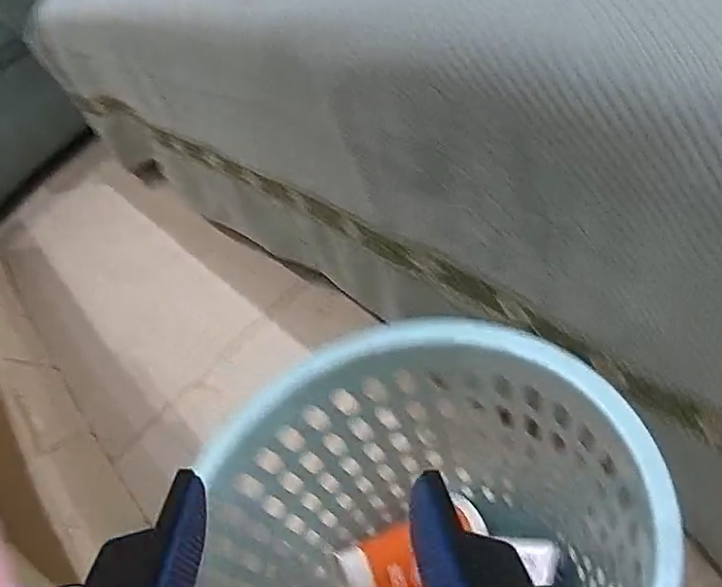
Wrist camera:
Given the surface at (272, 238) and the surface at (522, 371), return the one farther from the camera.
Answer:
the surface at (272, 238)
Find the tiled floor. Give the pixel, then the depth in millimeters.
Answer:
(82, 343), 865 mm
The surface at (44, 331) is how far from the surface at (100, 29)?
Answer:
535 mm
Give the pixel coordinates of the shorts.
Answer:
not in this picture
